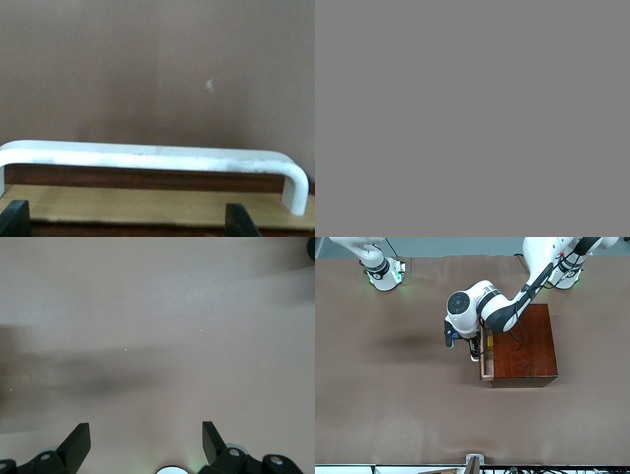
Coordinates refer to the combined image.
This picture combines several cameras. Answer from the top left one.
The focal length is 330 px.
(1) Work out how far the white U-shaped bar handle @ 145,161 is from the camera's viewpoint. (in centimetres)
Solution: Maybe 19.9 cm.
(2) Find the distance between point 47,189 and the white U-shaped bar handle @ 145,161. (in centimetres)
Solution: Close to 7.8 cm.
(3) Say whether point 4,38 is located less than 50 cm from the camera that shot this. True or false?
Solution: true
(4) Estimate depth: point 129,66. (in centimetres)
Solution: Maybe 30.6 cm.
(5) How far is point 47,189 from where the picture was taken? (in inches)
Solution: Roughly 9.1 in from the viewpoint.
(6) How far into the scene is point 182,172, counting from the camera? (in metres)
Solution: Estimated at 0.278 m.
